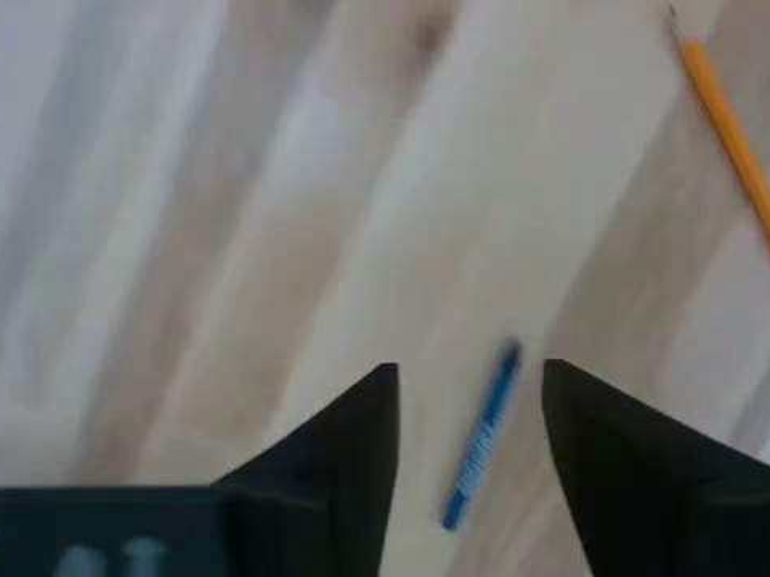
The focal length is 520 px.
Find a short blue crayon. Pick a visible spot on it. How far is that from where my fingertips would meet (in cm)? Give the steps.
Where the fingertips would meet: at (469, 384), depth ~ 11.0 cm
Short blue crayon: at (480, 436), depth ~ 22.4 cm
Ahead = object depth - fingertip depth = 22.4 - 11.0 = 11.4 cm
Right of the fingertips ~ 1.6 cm
Down from the fingertips ~ 4.3 cm
Distance = sqrt(ahead**2 + right**2 + down**2) = sqrt(11.4**2 + 1.6**2 + 4.3**2) = 12.3 cm
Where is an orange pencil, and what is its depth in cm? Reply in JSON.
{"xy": [769, 226], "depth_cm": 20.9}
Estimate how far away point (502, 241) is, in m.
0.21
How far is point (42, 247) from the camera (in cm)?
21.0
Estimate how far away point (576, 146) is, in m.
0.21
